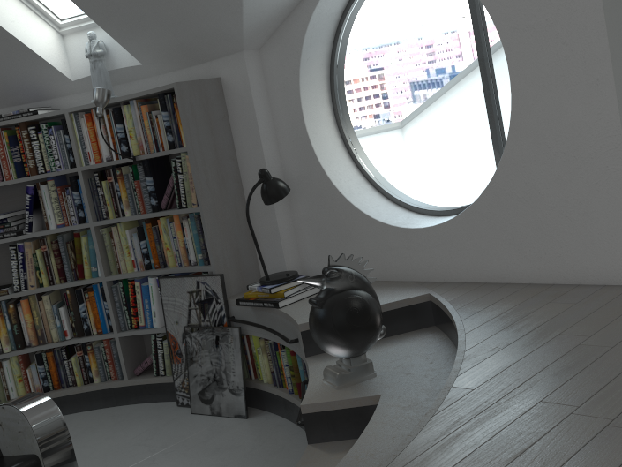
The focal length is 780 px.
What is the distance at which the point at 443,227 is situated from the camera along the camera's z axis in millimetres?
4109

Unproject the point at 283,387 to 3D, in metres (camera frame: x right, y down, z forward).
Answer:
(-0.16, 0.90, 4.66)

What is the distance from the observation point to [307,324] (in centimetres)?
393

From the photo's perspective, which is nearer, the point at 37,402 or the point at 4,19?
the point at 37,402

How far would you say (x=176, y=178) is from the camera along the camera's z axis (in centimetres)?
498

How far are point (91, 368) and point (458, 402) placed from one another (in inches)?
145

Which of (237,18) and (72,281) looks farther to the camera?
(72,281)

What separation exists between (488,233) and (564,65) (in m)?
0.94

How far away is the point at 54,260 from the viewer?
18.0 feet

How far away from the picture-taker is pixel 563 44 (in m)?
3.37

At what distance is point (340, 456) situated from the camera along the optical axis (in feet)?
10.3

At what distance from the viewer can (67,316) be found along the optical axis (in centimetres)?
555

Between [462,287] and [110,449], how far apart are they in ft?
7.60

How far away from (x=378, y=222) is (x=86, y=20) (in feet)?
8.07

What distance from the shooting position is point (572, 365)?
262 centimetres

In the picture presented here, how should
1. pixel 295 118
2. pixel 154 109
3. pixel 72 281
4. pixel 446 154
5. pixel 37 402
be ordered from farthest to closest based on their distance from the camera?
pixel 446 154, pixel 72 281, pixel 154 109, pixel 295 118, pixel 37 402

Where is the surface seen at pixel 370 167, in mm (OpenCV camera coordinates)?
(1632, -1828, 21470)

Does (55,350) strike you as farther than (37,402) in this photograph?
Yes

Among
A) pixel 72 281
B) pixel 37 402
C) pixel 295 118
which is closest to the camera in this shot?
pixel 37 402

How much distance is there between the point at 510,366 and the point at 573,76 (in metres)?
1.40

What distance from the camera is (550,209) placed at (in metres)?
3.61

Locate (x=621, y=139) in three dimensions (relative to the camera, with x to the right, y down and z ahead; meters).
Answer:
(1.33, -0.40, 3.28)

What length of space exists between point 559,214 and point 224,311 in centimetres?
219
